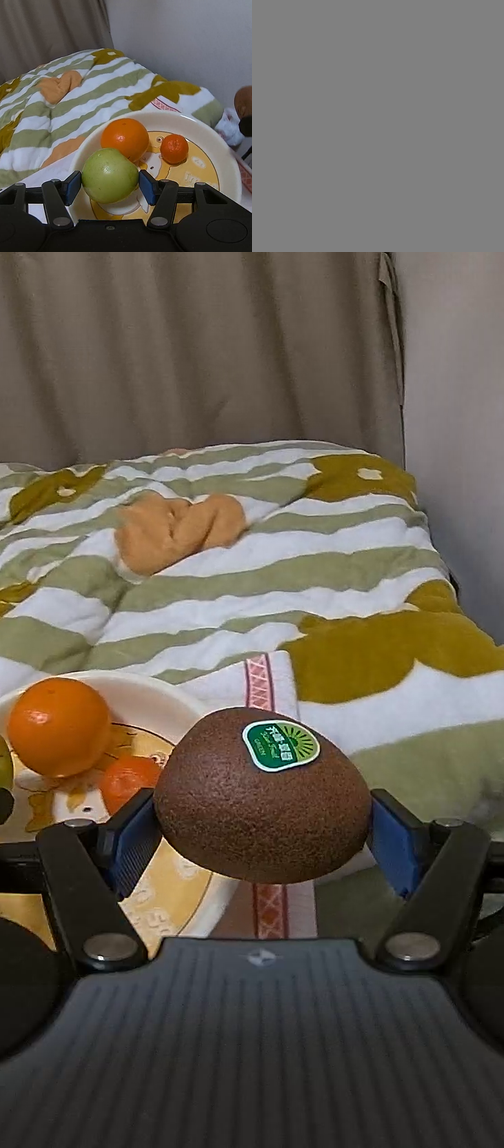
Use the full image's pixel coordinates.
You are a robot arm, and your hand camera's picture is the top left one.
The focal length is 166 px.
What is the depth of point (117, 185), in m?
0.129
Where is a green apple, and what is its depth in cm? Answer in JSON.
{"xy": [110, 175], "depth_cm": 13.0}
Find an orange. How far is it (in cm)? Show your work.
Location: (125, 139)
Opposite edges: (105, 127), (147, 147)
Size in the image = sqrt((147 - 105)**2 + (147 - 127)**2) = 47 px
Real size ~ 5.6 cm
Depth = focal length * real size / size in the image = 166 * 5.6 / 47 = 19.8 cm
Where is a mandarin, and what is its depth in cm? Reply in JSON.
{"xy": [174, 148], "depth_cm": 18.6}
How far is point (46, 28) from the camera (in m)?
0.937
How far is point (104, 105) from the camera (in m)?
0.566
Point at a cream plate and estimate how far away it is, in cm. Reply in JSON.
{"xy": [228, 159], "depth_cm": 16.3}
